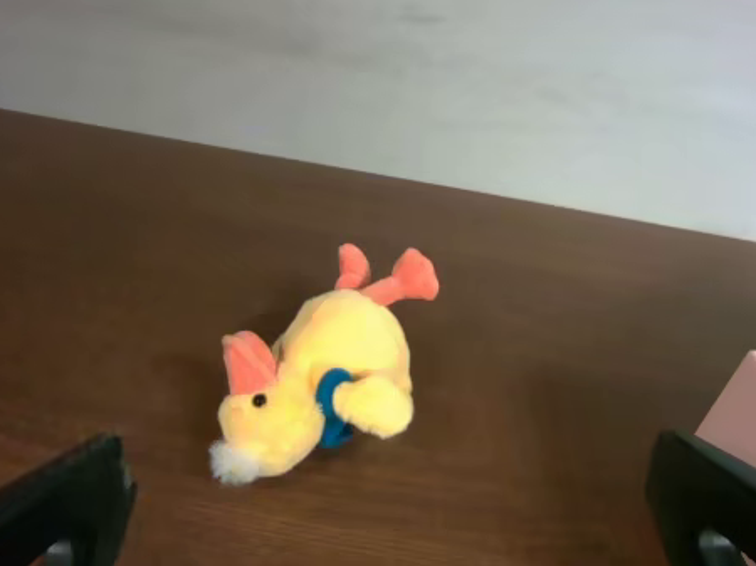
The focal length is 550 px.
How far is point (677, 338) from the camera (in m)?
0.43
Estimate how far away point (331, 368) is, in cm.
27.4
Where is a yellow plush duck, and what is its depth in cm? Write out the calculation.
Pixel: (316, 387)
Opposite edges: (224, 355), (409, 376)
Apparent span = √((409 − 224)² + (376 − 355)²) = 186 px
True span ≈ 9.6 cm
Depth = focal length × true span / apparent span = 550 × 9.6 / 186 = 28.4 cm
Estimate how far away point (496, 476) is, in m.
0.29
